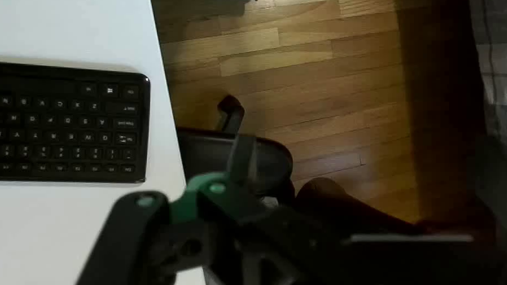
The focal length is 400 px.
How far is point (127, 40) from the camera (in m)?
0.506
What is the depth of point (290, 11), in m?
1.291
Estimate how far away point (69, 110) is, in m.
0.485
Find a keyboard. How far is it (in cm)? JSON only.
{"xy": [35, 123], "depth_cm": 47.4}
